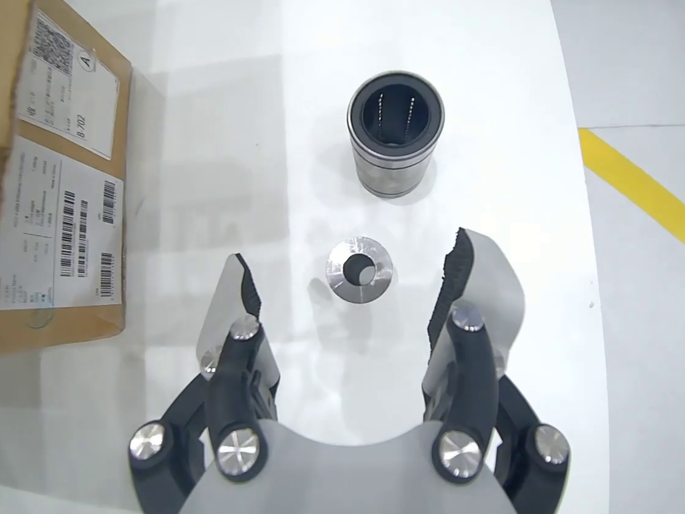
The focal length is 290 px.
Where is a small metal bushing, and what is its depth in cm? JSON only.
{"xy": [395, 112], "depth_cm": 17.7}
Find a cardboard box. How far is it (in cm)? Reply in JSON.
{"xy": [54, 139], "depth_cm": 17.6}
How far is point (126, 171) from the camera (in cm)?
23.8
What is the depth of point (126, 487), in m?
0.210
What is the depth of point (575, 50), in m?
0.841
